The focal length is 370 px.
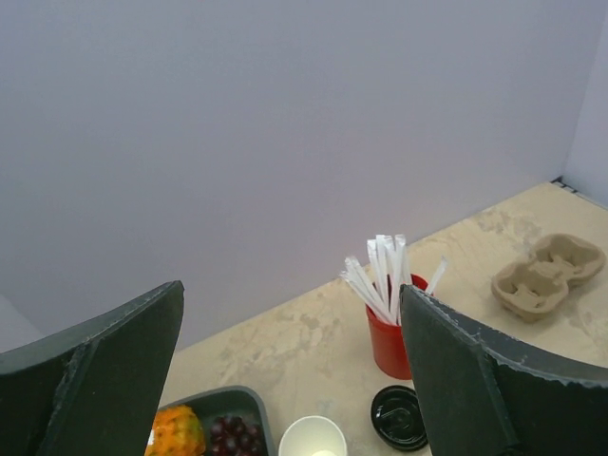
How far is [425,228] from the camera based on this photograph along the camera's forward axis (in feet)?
2.818

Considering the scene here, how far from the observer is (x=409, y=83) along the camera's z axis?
64.9cm

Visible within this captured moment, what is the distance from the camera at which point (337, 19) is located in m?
0.545

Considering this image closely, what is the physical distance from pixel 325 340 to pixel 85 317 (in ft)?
1.423

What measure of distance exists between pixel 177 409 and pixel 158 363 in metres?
0.519

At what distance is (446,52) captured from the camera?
2.114 feet

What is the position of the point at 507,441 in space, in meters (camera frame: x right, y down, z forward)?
(0.037, 0.040, 0.069)

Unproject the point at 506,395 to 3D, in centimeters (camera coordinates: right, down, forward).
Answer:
(3.7, 3.1, 7.0)

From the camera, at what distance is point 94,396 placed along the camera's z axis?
0.281ft

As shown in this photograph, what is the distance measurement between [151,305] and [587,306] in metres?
0.773

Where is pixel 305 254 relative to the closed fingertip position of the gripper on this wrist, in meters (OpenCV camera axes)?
(-0.001, 0.023, 0.613)

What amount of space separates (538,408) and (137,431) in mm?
104

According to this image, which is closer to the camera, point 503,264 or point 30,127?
point 30,127

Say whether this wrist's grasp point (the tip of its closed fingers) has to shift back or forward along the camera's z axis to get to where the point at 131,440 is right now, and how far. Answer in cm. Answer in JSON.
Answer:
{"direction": "back", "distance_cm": 4.4}

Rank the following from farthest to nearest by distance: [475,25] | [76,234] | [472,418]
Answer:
[475,25]
[76,234]
[472,418]

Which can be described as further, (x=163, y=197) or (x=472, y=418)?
(x=163, y=197)

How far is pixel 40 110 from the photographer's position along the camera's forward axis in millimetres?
468

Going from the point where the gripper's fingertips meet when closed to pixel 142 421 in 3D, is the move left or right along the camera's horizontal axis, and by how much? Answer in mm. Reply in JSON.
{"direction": "left", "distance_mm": 43}

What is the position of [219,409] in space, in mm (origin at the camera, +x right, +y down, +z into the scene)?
(-149, 296, 609)

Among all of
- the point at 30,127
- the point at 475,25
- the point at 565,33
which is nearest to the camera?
the point at 30,127

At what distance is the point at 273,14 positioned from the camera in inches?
20.07

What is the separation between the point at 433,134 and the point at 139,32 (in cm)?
53.4

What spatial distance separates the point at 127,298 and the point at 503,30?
833 millimetres

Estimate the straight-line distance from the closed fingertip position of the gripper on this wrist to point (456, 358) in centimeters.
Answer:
7.2

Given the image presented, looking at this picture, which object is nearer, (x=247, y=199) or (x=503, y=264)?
(x=247, y=199)

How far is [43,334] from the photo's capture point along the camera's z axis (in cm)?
63.0

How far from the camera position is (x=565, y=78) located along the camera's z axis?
0.784 metres
